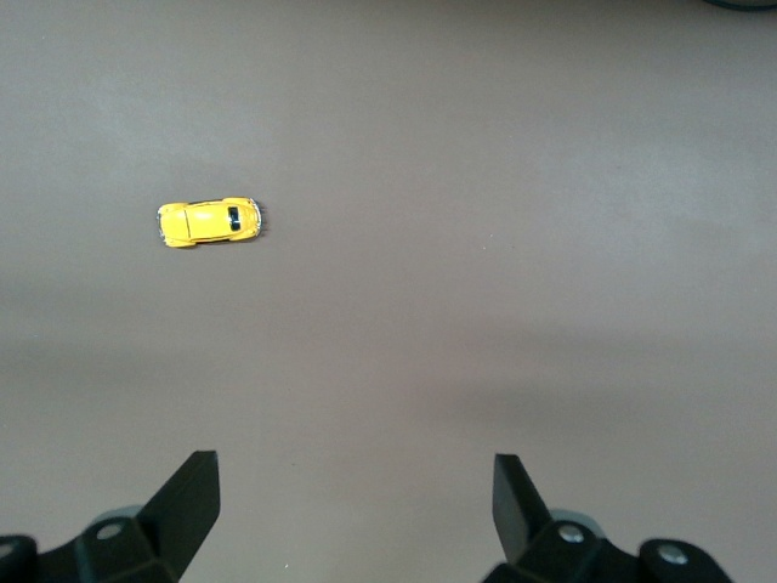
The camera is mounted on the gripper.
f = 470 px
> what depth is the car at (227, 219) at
48.8 centimetres
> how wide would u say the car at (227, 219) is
4.1 centimetres
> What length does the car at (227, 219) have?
10.6 centimetres
